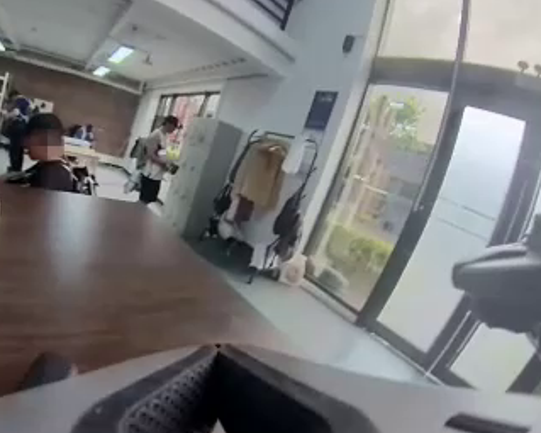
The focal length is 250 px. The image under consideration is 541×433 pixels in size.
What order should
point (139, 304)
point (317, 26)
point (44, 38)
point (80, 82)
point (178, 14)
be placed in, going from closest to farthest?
1. point (139, 304)
2. point (178, 14)
3. point (317, 26)
4. point (44, 38)
5. point (80, 82)

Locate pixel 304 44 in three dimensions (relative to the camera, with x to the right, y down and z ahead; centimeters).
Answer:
(52.4, -221.6, 302.4)

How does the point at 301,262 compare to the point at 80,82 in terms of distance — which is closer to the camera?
the point at 301,262

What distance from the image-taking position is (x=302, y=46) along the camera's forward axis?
3036mm

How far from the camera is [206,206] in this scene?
353.3 centimetres

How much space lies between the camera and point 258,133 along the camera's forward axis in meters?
3.11

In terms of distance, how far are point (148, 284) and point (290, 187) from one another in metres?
2.45

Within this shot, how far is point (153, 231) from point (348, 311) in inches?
93.09

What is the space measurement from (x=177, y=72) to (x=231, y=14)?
306.8 centimetres

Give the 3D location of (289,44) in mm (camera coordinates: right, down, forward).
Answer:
(319, -2176, 2955)

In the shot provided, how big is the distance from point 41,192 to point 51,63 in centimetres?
632.0

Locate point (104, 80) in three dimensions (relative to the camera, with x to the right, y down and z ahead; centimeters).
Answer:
(-403.1, -350.8, 506.6)

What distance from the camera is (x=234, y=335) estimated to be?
20.21 inches

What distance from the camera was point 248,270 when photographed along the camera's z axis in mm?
2909

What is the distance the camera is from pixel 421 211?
2.29 meters

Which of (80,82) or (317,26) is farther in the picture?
(80,82)

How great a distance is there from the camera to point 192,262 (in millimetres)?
765

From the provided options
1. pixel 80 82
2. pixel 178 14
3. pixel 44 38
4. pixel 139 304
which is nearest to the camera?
pixel 139 304

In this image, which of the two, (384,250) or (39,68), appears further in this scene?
(39,68)

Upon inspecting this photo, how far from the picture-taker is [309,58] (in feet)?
9.73

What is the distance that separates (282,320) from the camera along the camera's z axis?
2153 mm

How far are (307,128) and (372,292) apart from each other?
188.5 cm

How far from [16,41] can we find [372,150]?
7385mm
